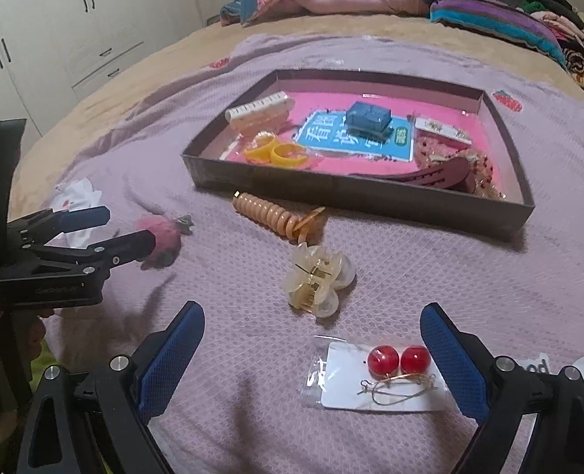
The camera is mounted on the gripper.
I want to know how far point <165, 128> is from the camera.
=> 373mm
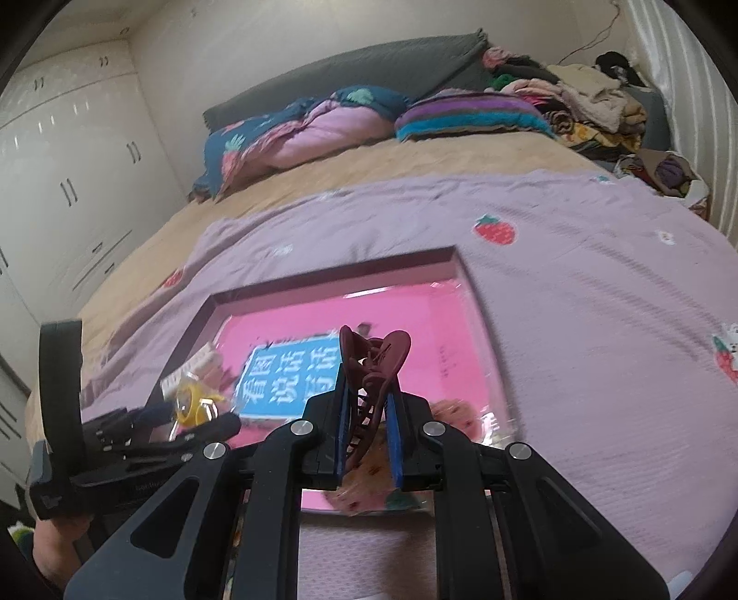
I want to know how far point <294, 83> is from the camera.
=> 1498mm
